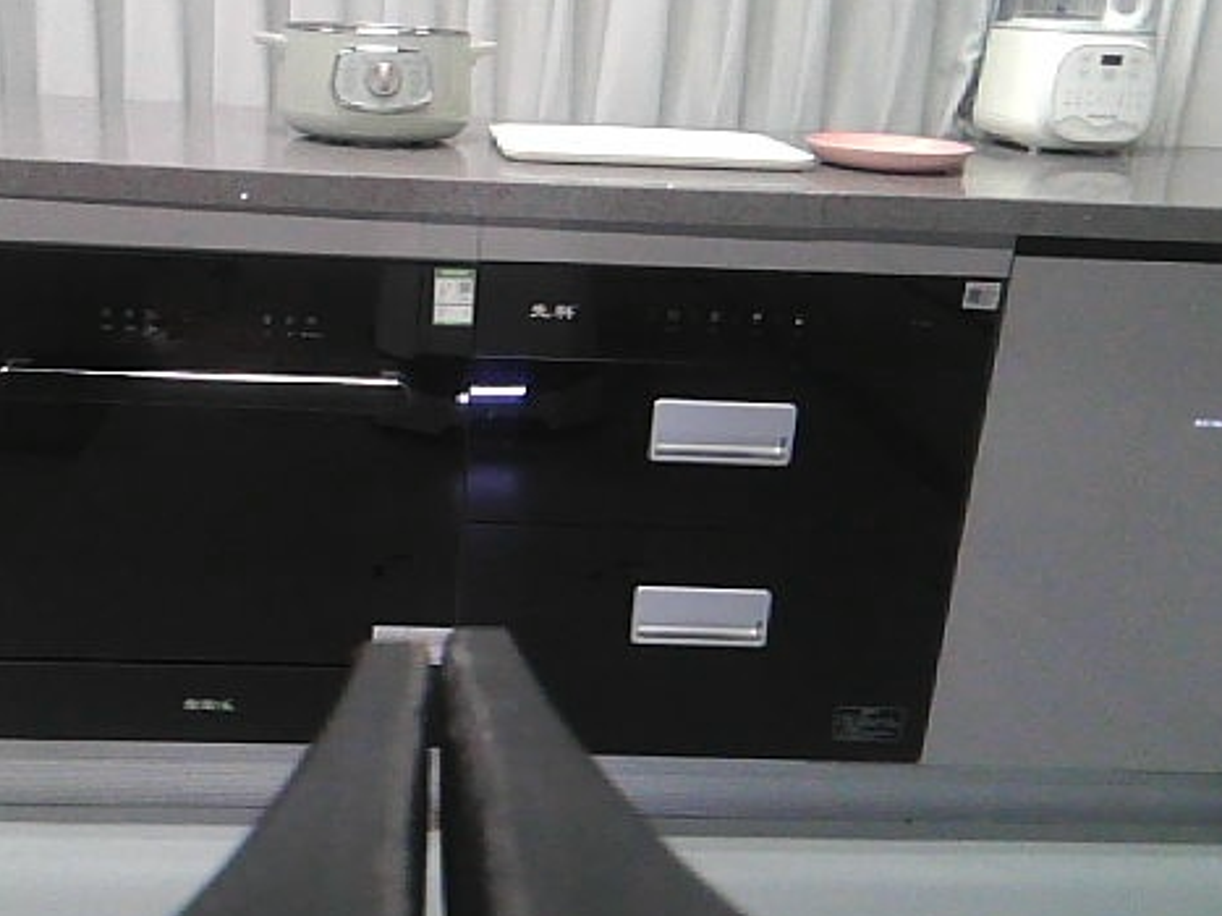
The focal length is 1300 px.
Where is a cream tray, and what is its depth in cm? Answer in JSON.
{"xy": [652, 142], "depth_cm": 168.3}
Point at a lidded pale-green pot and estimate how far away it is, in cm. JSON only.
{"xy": [380, 79], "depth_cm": 152.8}
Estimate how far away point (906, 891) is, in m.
1.571
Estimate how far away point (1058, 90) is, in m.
1.789
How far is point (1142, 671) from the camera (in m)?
1.612
